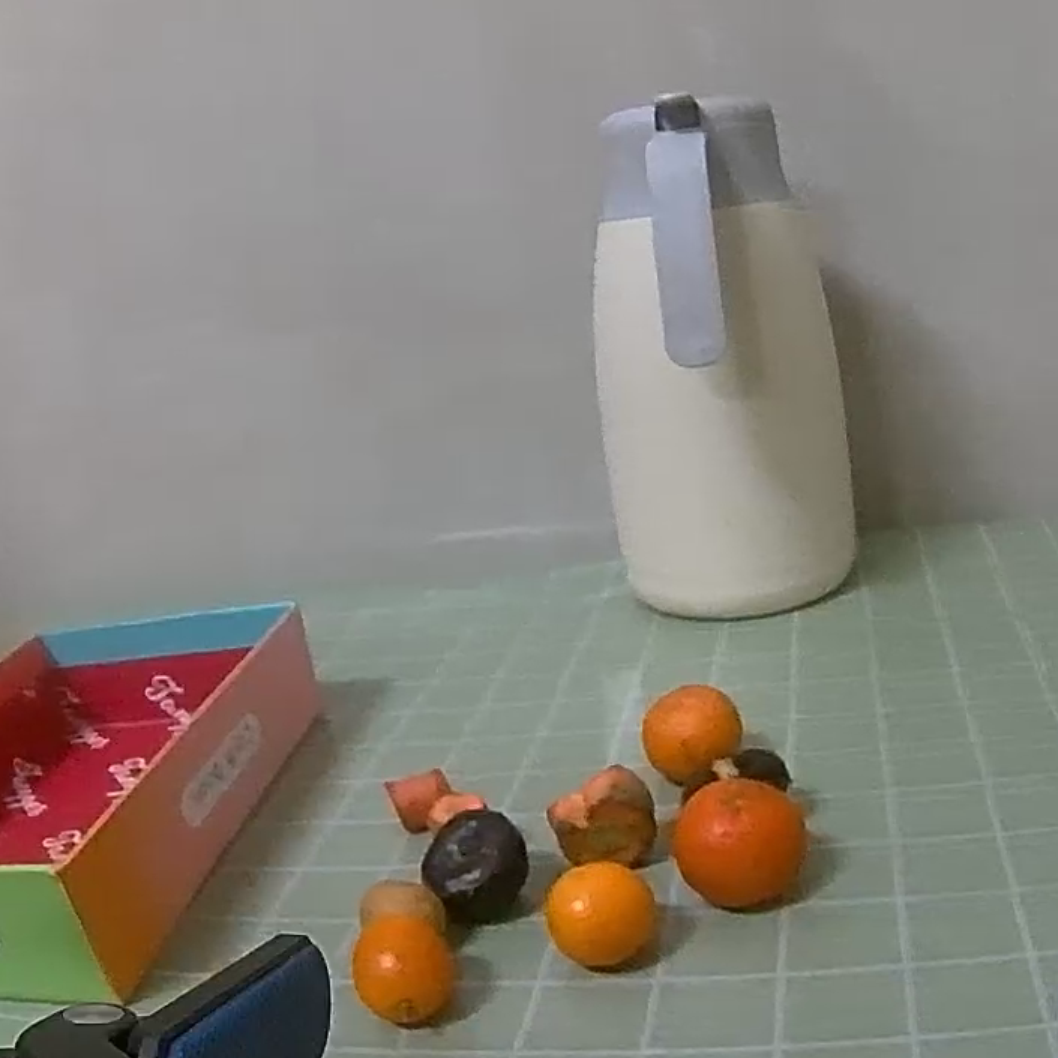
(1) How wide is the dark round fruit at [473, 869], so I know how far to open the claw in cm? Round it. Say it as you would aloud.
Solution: Three centimetres
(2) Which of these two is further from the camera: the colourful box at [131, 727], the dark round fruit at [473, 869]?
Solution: The colourful box
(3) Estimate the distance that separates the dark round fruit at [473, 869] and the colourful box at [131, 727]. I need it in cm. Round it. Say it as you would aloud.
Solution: Twenty-nine centimetres
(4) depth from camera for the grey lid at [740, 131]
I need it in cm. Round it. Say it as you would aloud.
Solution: Fifty centimetres
